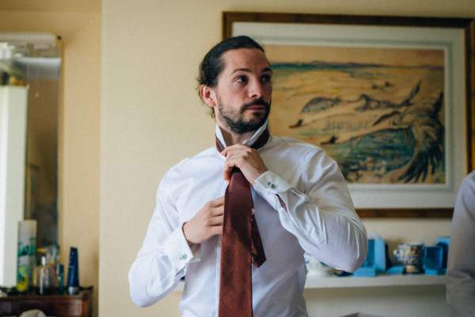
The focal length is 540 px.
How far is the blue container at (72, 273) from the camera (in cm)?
318.6
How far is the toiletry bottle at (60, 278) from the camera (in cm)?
319.7
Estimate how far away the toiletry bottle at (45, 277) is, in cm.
316.2
